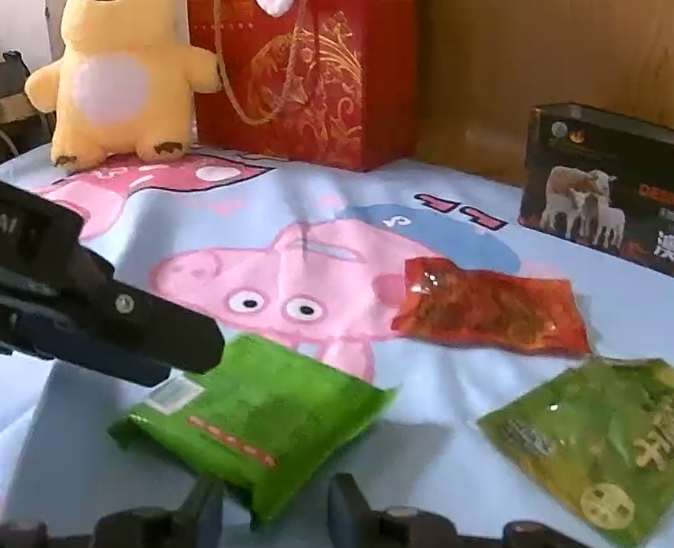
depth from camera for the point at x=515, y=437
18.0 centimeters
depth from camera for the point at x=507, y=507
15.5 centimeters
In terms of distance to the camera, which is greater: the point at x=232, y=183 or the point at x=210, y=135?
the point at x=210, y=135
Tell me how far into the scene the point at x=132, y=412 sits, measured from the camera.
17.3 centimeters
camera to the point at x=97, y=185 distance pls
44.0 centimeters
